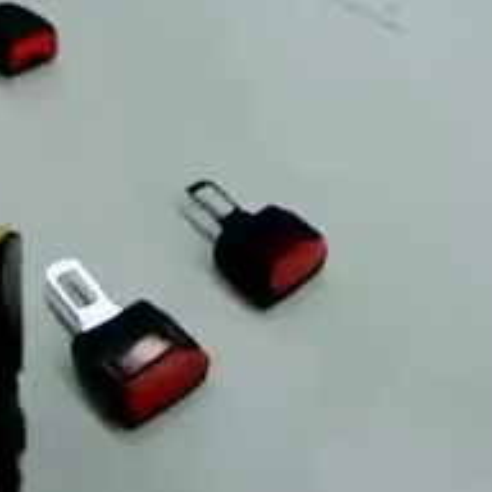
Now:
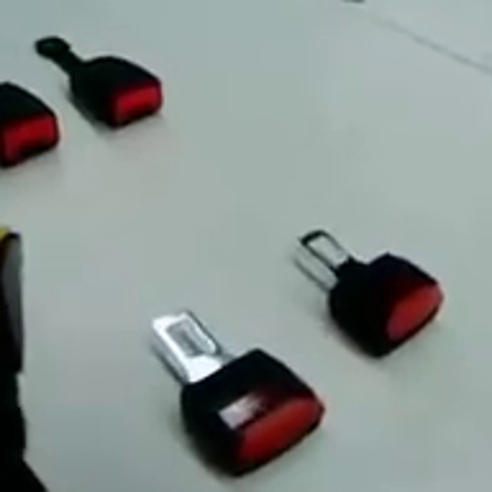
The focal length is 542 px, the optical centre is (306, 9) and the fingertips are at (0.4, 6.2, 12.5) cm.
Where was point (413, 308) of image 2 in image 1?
[298, 262]
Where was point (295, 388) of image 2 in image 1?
[181, 340]
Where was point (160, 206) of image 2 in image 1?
[52, 155]
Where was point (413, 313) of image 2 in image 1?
[298, 267]
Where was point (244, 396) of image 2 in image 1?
[132, 347]
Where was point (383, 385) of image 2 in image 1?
[267, 338]
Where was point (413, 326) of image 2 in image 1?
[298, 280]
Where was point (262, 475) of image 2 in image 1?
[153, 428]
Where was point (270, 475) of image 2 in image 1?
[160, 428]
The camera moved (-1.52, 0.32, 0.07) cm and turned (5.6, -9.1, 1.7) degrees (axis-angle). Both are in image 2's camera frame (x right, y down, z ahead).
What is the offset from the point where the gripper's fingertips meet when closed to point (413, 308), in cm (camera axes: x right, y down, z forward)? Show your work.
Same point in image 1: (298, 262)
Lens distortion: too large to triangulate
Estimated depth ≈ 25.1 cm
Right of the camera ≈ 5.6 cm
Down from the camera ≈ 15.8 cm
Offset = (right, down, depth) − fingertips = (5.6, 15.8, 25.1) − (0.4, 6.2, 12.5) = (5.2, 9.6, 12.6) cm
Between the fingers? no
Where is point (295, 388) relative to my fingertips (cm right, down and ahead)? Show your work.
Same point in image 1: (181, 340)
Lens distortion: too large to triangulate
Estimated depth ≈ 19.3 cm
Right of the camera ≈ -0.5 cm
Down from the camera ≈ 16.4 cm
Offset = (right, down, depth) − fingertips = (-0.5, 16.4, 19.3) − (0.4, 6.2, 12.5) = (-0.9, 10.2, 6.8) cm
Between the fingers? no
